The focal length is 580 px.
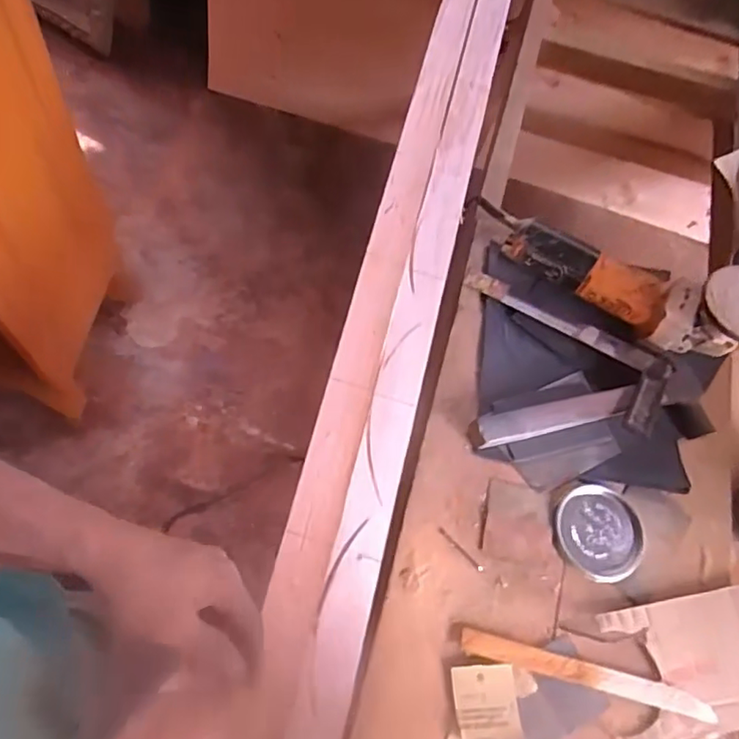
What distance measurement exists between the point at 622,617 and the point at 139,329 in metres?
1.301

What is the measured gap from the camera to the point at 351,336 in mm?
599

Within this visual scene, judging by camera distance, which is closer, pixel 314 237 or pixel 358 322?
pixel 358 322

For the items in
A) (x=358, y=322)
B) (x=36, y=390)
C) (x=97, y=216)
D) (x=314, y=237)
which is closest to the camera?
(x=358, y=322)

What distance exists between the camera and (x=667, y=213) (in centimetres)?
184.3

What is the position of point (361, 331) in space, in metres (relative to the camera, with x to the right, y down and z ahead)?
(-0.011, -0.040, 0.606)

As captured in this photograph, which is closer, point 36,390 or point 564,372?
point 564,372

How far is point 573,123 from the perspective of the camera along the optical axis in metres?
1.749

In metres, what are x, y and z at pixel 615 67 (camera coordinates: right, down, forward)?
(0.407, -0.504, 1.012)

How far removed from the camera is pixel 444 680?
0.550 m

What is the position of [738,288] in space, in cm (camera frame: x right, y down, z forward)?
(38.8, -8.6, 65.4)

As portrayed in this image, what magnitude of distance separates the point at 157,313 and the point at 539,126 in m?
1.223

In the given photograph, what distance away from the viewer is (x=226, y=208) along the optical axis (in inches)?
70.74

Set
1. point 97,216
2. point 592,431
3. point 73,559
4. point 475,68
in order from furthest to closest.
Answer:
point 97,216 → point 475,68 → point 592,431 → point 73,559

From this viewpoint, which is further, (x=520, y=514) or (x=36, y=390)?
(x=36, y=390)

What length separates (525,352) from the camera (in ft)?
2.336

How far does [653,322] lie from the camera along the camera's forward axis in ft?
2.282

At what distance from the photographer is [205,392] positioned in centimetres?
148.1

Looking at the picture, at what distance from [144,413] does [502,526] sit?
1036 mm

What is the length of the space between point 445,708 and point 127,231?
4.985 feet

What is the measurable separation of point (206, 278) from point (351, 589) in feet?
4.131

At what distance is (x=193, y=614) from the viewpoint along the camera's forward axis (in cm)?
37.1

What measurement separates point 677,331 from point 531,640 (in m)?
0.374
